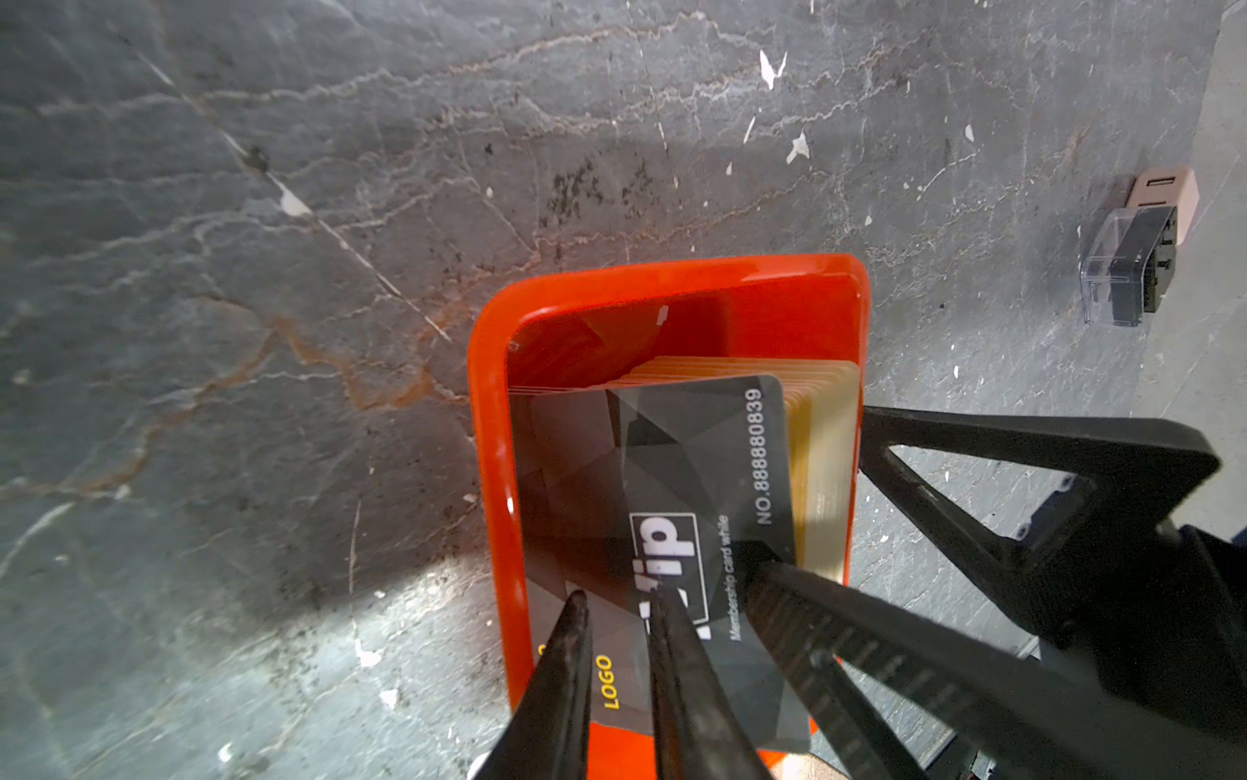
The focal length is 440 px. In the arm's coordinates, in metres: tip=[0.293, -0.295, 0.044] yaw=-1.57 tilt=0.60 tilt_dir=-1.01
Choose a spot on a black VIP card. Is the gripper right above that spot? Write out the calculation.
Black VIP card: pixel (655, 491)
Spot straight below the gripper: (596, 592)
Gap right in the image ≈ 0.011 m
Gap up in the image ≈ 0.024 m
Image right, in the arm's axes = (cos(yaw), sin(yaw)) = (cos(-1.57), sin(-1.57)) = (0.001, -1.000)
Image up, in the arm's axes = (-sin(yaw), cos(yaw)) = (1.000, 0.001)
Move = gap right × image right + gap up × image up = 0.011 × (0.001, -1.000) + 0.024 × (1.000, 0.001) = (0.024, -0.011) m
New position = tip + move = (0.293, -0.295) + (0.024, -0.011) = (0.317, -0.306) m
Distance to move = √(0.024² + (-0.011)²) = 0.026 m
Lined up (within 0.02 m)? 0.026 ≥ 0.02, so no
